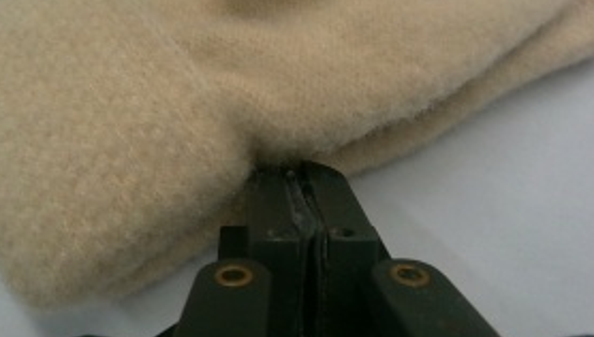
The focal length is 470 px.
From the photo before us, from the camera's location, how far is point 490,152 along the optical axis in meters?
0.126

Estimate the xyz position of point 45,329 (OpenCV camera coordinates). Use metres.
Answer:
(-0.061, 0.039, 0.106)

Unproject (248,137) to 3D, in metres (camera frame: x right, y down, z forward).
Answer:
(-0.010, -0.006, 0.091)

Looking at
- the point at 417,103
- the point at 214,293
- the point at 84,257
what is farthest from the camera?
the point at 417,103

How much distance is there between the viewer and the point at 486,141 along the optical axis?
0.128 metres

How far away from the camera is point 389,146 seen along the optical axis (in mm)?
123

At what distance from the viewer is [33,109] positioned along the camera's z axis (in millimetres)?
99

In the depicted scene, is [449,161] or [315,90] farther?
[449,161]

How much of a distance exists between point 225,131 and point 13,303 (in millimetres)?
71

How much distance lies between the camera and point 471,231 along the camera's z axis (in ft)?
0.379

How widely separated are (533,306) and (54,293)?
0.338 ft

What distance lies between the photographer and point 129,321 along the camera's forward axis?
0.351 feet

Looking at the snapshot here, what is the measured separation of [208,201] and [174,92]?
0.095 ft

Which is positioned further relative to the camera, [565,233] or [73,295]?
[565,233]

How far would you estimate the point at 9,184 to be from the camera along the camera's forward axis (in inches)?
3.62

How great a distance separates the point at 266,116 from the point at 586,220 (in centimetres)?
8.1

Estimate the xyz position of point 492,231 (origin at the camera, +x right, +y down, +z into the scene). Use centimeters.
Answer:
(4.6, 1.5, 11.6)

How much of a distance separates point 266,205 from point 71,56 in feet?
0.205

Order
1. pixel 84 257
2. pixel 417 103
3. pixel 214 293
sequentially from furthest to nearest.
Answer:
pixel 417 103
pixel 84 257
pixel 214 293

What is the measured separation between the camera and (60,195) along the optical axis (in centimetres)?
9.2

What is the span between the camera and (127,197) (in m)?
0.093
